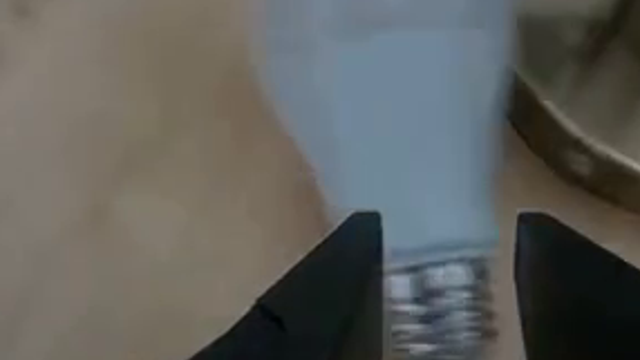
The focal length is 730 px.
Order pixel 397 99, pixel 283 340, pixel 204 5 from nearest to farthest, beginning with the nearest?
pixel 283 340 → pixel 397 99 → pixel 204 5

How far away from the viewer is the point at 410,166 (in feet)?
0.466

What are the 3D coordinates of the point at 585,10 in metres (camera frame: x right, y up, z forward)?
(0.067, 0.043, 0.175)

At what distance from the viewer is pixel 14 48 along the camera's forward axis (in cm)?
19.9

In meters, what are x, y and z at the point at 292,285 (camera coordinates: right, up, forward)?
(-0.003, -0.011, 0.080)

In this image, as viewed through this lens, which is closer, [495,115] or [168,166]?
[495,115]

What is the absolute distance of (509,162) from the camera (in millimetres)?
176

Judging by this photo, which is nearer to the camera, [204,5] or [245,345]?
[245,345]

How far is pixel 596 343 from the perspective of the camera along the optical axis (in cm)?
7.4

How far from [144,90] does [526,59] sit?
98mm

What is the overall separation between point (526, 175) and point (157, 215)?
3.49 inches

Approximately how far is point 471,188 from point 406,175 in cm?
1.3

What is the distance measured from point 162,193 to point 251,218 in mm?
23

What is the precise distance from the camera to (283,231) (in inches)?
6.75

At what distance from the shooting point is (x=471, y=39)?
0.148 metres

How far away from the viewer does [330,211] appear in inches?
5.74

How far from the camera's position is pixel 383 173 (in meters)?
0.142

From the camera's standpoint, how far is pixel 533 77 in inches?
6.66

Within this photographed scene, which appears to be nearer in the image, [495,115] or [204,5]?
[495,115]

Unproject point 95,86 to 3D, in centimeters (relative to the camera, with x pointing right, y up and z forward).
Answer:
(-5.8, 2.5, 19.3)

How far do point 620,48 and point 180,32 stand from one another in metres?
0.116

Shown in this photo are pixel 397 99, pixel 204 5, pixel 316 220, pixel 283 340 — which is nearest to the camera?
pixel 283 340

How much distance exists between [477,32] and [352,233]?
0.235ft
